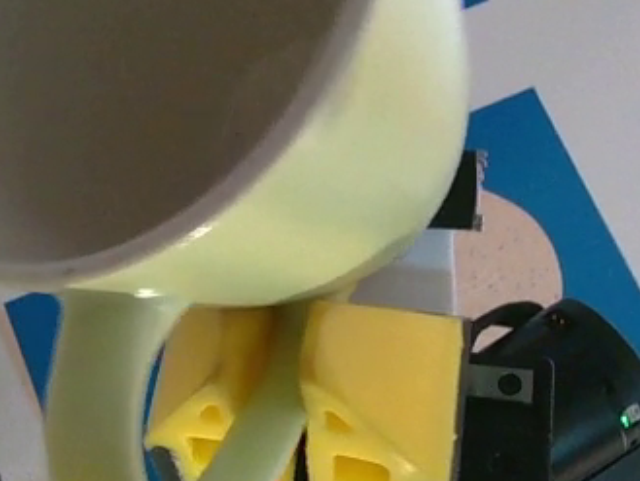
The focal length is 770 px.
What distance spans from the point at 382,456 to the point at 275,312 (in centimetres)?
3.1

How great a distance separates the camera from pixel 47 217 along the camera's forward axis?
0.105m

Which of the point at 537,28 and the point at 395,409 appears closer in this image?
the point at 395,409

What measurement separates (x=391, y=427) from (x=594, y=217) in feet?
2.522

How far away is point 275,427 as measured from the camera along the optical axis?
13.0 centimetres

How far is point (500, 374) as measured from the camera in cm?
21.1

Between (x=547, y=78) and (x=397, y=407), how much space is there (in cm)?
80.3

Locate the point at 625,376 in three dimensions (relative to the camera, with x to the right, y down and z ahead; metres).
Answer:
(0.100, 0.045, 0.266)

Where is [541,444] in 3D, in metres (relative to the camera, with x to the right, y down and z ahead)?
(0.054, 0.051, 0.197)

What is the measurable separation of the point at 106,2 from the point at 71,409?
0.065 meters

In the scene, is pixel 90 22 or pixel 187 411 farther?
pixel 187 411

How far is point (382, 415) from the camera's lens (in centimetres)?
13.5

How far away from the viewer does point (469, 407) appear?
209 mm

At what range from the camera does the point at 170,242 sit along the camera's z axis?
7.5 cm

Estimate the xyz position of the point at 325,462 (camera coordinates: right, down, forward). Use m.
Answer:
(0.001, 0.042, 0.144)

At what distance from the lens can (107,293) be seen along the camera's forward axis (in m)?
0.090

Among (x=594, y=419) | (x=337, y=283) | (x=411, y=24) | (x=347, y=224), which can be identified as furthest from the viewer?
(x=594, y=419)

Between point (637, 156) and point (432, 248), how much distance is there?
71.8 cm

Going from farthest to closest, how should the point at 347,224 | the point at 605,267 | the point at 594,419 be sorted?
1. the point at 605,267
2. the point at 594,419
3. the point at 347,224

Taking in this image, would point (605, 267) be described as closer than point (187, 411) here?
No

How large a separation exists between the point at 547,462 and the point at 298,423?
0.288 ft

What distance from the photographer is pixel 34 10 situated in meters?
0.113

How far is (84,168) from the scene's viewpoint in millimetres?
116
